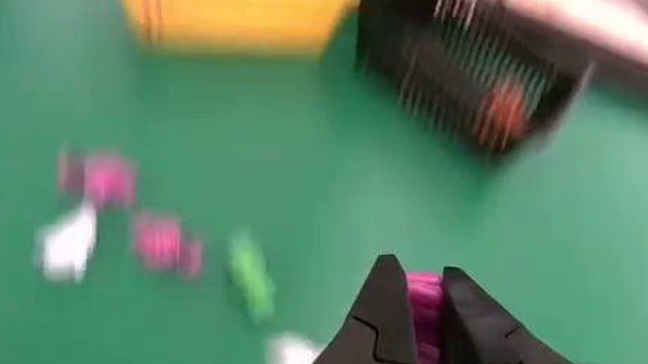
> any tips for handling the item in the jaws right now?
keep a light, steady grip and move slowly
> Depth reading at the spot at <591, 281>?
Around 29.5 cm
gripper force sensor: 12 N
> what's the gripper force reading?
12 N
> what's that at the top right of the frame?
It's a dark basket with slatted sides and something reddish-orange showing in it.
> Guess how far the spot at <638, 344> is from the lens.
Around 27.3 cm
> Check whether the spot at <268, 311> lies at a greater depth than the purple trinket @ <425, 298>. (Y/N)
Y
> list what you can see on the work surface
yellow bin, dark basket, small pink, white and green items
